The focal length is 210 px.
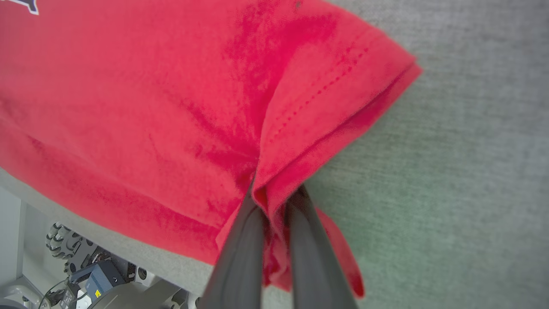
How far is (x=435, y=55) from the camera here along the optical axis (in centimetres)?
7.9

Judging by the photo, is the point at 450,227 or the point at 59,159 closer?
the point at 450,227

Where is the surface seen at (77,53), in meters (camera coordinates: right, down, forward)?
(-0.143, -0.073, 0.149)

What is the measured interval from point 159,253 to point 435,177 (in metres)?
0.173

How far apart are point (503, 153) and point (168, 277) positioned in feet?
0.664

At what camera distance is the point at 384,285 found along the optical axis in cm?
9.5

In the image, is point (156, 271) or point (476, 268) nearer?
point (476, 268)

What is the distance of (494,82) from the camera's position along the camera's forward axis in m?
0.074

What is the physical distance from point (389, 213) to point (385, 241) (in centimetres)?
1.3

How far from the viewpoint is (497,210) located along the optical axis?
0.078 metres

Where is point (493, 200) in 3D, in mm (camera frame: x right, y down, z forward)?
(86, 19, 78)

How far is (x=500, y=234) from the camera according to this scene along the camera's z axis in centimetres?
7.9

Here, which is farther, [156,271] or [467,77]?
[156,271]

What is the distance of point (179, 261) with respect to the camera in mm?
144

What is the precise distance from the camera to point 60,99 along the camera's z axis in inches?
6.32

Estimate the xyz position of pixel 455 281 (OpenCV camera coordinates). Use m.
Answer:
(0.078, 0.055, 0.086)

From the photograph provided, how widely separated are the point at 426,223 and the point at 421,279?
1.03 inches

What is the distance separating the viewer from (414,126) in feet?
0.274

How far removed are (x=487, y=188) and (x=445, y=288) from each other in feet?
0.153

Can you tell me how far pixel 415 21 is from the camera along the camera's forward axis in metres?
0.080

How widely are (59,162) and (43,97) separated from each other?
0.181 ft
